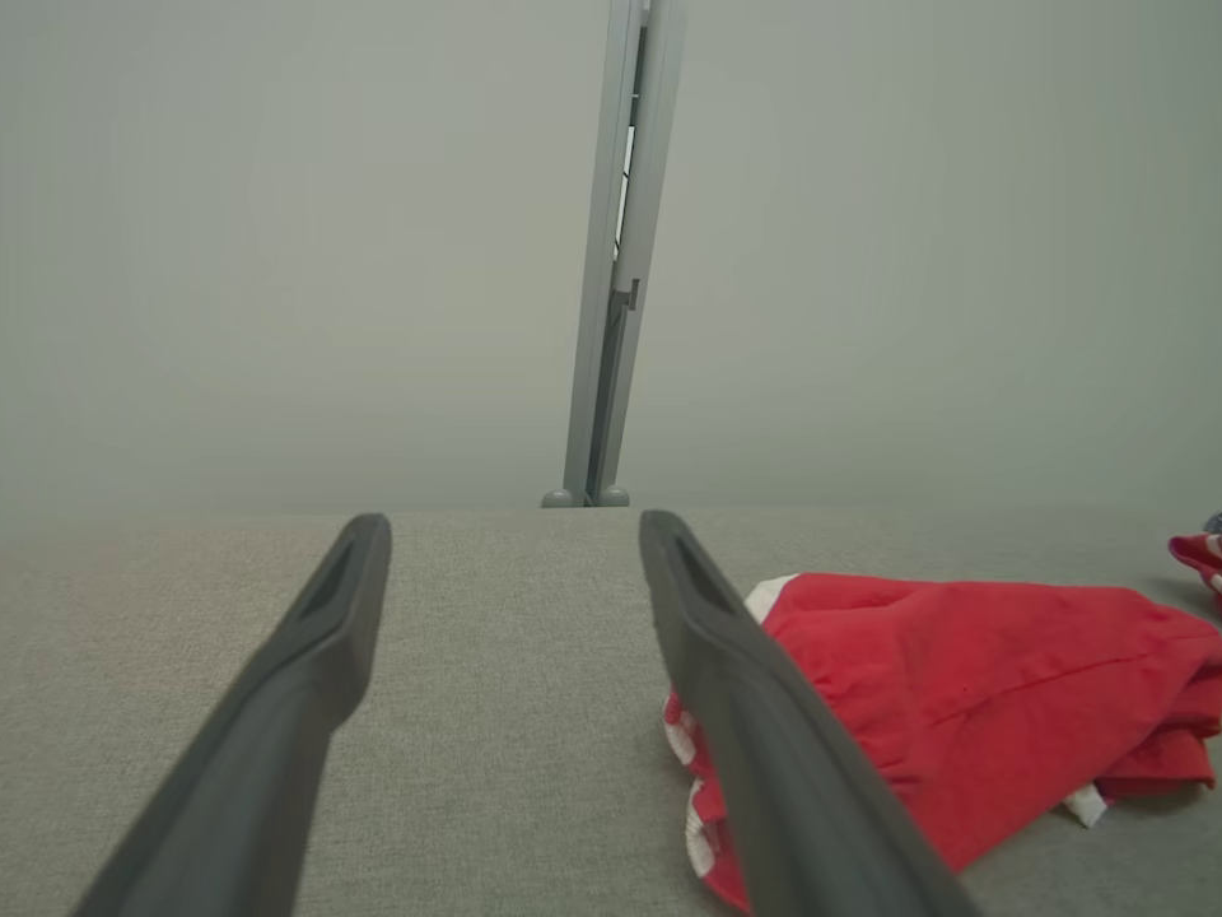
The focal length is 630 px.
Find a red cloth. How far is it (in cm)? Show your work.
Position in the image: (1015, 692)
Opposite edges: (992, 846), (1004, 583)
Apparent size = √((1004 − 992)² + (846 − 583)²) = 263 px
Physical size ≈ 10.7 cm
Distance from the camera = focal length × physical size ÷ apparent size = 630 × 10.7 ÷ 263 = 25.6 cm
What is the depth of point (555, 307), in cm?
70.1
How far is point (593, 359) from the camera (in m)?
0.738
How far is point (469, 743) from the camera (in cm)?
27.8
